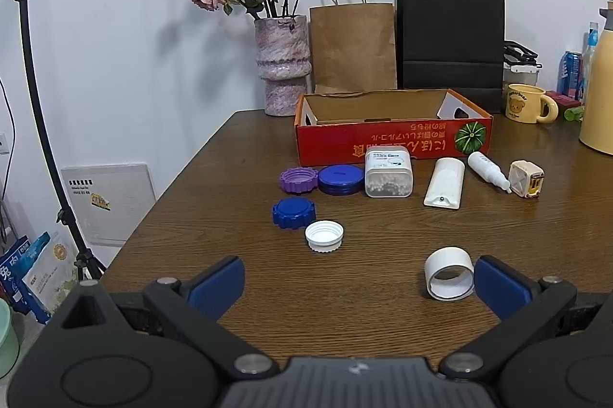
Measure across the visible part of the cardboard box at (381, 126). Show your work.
Physical span ≈ 32.8 cm
Edges: (295, 131), (492, 120)
Apparent span = √((492 - 295)² + (131 - 120)²) = 197 px
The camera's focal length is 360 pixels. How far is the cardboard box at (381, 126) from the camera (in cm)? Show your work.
Distance from the camera = focal length × physical span / apparent span = 360 × 32.8 / 197 = 59.9 cm
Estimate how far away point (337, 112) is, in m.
0.785
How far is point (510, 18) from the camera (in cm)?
87.7
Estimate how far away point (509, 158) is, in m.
0.603
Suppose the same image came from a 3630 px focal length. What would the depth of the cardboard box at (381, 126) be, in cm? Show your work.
Distance from the camera = focal length × physical span / apparent span = 3630 × 32.8 / 197 = 604.4 cm
